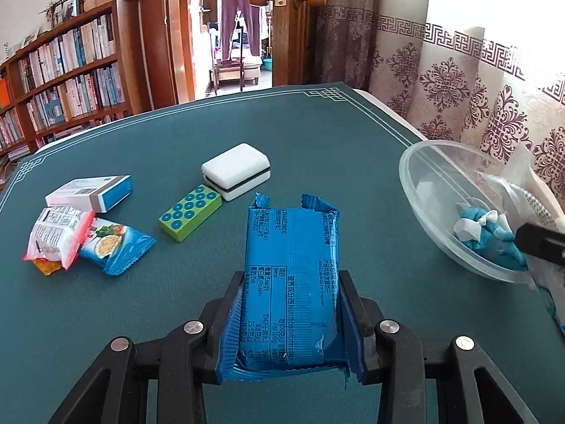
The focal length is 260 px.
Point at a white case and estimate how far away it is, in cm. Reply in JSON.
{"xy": [236, 171], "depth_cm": 24.9}
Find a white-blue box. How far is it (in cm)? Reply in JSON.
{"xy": [91, 192], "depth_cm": 20.4}
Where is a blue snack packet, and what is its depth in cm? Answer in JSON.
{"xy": [292, 276], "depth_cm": 10.7}
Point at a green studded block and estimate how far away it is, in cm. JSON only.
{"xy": [189, 218], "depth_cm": 22.0}
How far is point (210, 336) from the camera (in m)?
0.07
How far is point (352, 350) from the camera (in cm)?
7.8
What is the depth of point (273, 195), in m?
0.27
